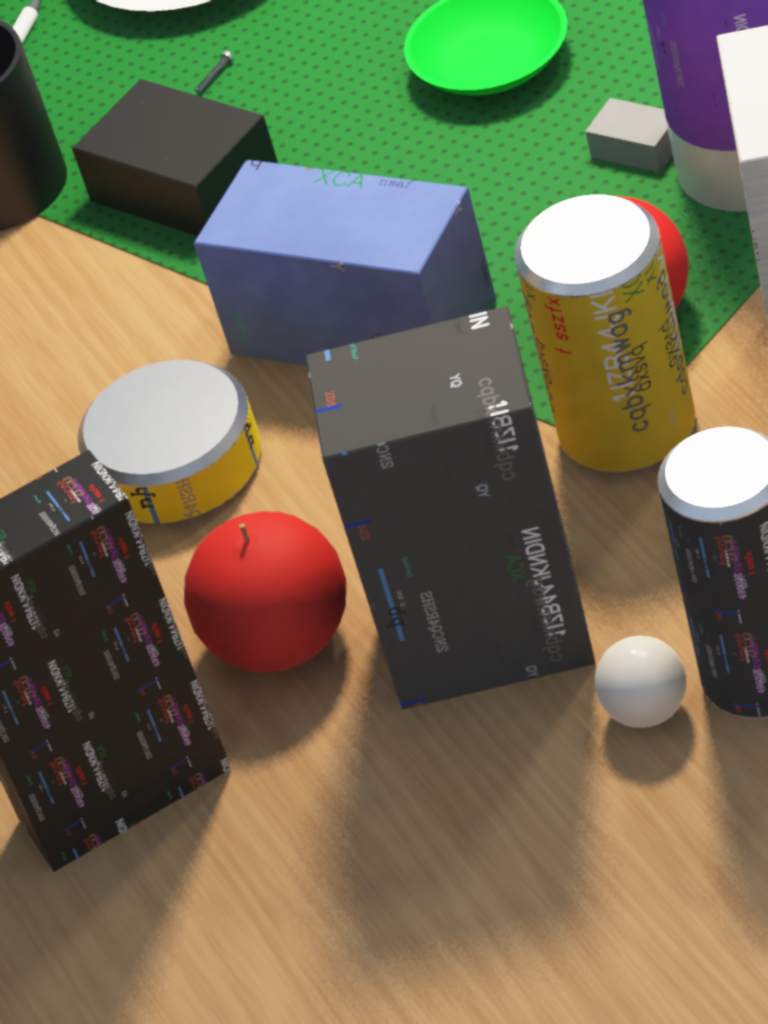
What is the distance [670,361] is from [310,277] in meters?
0.190

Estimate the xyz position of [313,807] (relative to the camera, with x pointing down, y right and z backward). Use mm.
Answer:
(130, -31, -1468)

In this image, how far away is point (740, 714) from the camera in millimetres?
1446

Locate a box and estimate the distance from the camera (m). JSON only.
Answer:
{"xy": [450, 507], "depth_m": 1.410}

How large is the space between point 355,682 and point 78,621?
169mm

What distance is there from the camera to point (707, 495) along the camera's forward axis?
136.1 centimetres

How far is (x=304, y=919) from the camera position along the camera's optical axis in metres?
1.426

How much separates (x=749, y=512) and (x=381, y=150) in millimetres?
479

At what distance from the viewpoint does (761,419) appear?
1.574 metres

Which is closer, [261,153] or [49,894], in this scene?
[49,894]

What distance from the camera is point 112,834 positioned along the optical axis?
4.848 feet

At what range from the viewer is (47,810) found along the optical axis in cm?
144.9

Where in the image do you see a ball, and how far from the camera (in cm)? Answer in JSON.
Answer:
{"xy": [640, 681], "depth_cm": 143.2}

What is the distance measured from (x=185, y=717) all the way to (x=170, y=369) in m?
0.237

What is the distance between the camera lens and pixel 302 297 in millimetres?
1625

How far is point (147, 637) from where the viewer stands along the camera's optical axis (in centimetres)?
141.9

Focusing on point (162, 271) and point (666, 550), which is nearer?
point (666, 550)

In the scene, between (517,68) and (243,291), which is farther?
(517,68)

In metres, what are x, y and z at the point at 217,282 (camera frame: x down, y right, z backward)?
(-0.113, -0.082, -1.643)
